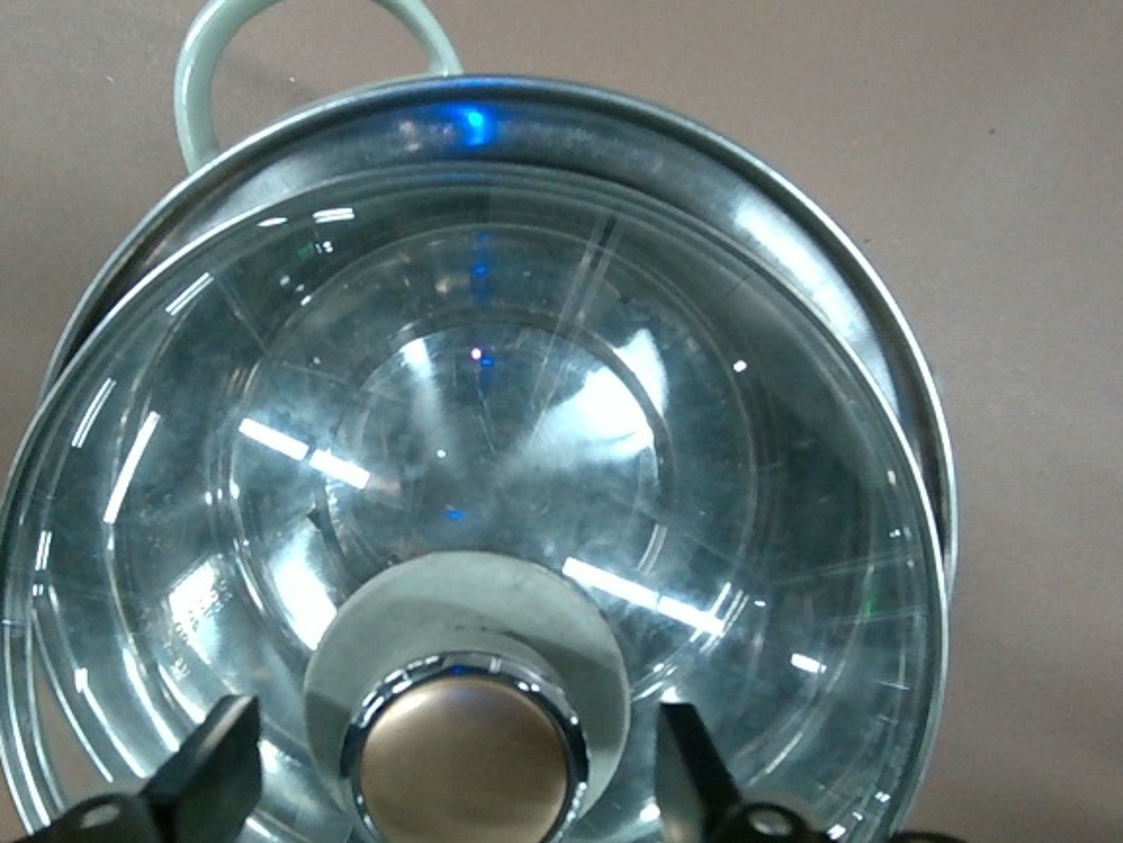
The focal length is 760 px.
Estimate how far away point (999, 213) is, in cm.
29.8
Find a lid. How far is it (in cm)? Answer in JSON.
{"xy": [475, 271], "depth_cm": 22.5}
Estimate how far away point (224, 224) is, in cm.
17.3
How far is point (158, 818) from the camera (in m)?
0.11
